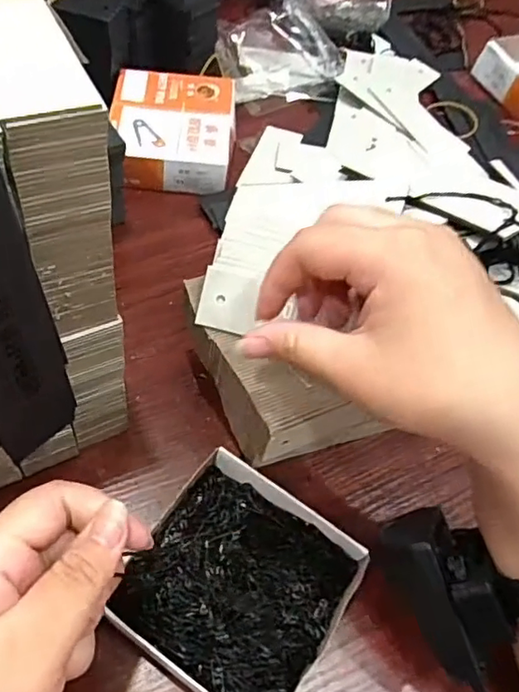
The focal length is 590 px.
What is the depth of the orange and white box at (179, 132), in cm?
47.7
